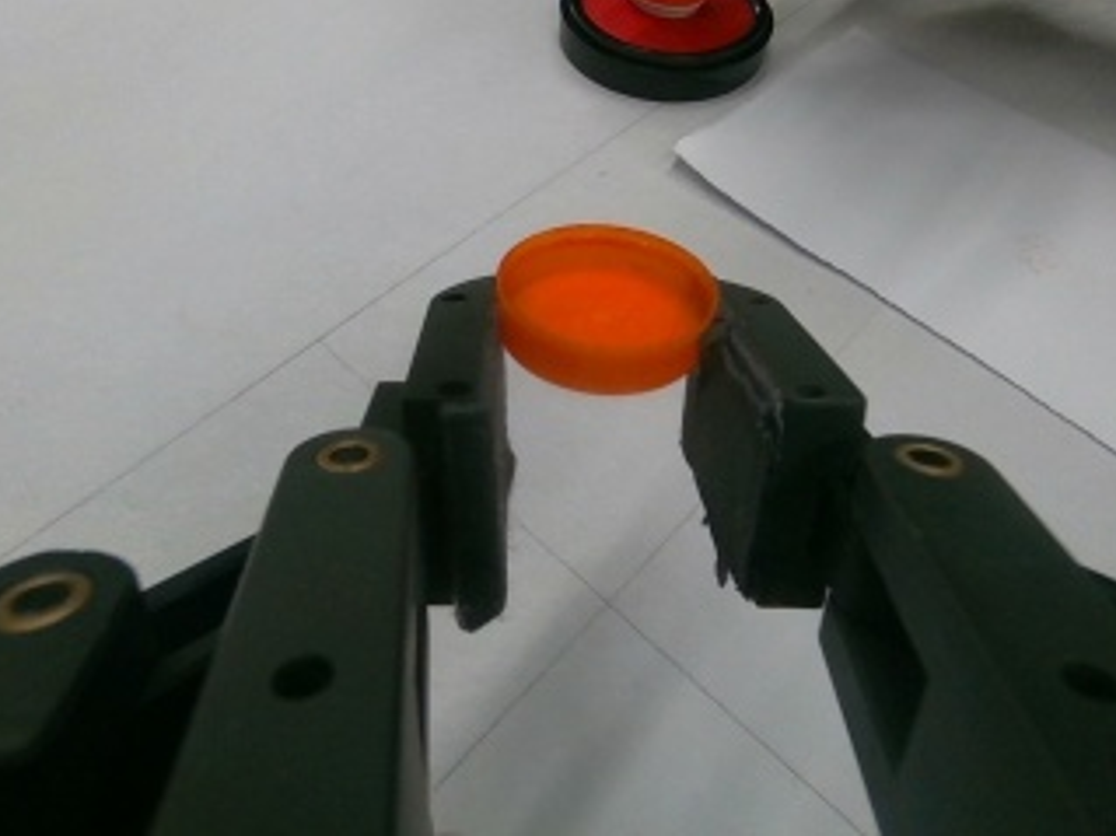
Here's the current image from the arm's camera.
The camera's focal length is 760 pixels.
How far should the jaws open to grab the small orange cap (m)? 0.03
